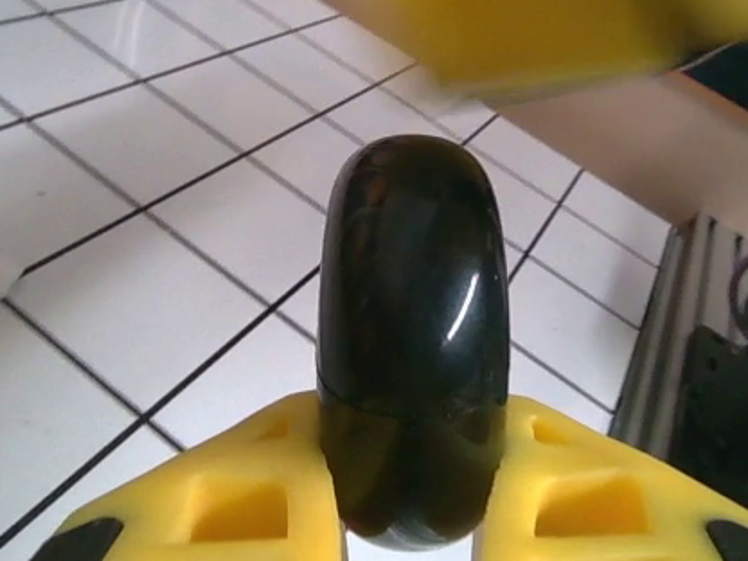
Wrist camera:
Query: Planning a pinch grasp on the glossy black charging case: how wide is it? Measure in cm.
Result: 2.0 centimetres
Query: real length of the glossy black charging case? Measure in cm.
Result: 4.6 centimetres
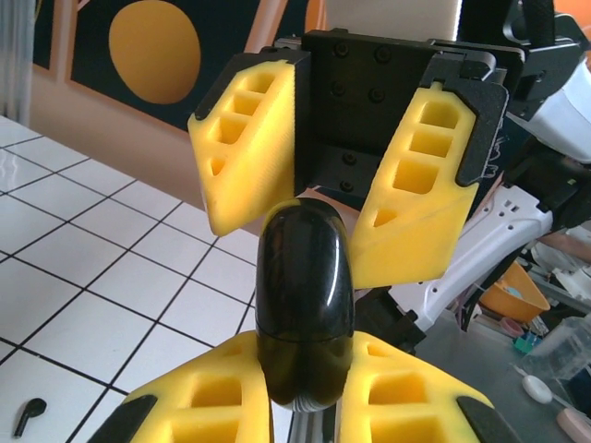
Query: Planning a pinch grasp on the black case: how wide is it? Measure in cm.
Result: 1.9 centimetres
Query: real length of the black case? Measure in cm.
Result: 4.2 centimetres
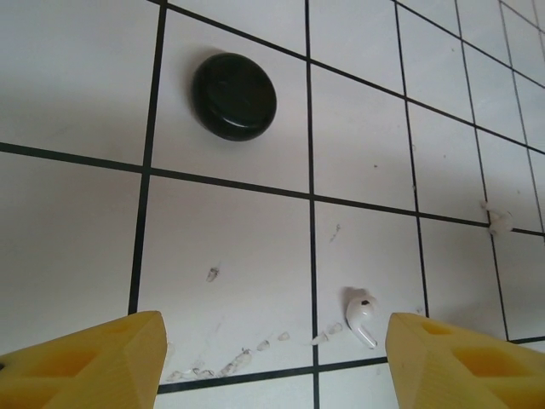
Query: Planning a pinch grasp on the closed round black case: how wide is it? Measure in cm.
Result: 4.9 centimetres
